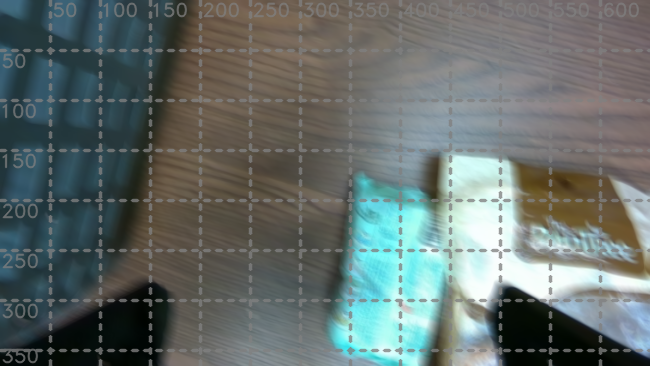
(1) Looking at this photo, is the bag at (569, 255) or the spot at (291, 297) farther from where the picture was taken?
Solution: The spot at (291, 297).
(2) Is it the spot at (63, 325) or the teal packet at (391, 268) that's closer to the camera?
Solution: The spot at (63, 325).
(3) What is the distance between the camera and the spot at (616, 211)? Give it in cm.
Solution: 19.6 centimeters.
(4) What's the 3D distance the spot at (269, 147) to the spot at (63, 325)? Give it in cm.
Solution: 19.3 centimeters.
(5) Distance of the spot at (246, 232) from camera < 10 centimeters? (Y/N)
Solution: N.
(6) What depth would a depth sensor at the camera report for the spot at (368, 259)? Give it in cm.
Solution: 22.6 centimeters.
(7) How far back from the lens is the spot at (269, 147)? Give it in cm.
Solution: 25.0 centimeters.
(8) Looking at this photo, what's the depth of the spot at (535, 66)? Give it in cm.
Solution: 23.2 centimeters.
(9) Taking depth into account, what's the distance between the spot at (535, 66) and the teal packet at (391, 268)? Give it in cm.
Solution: 17.6 centimeters.
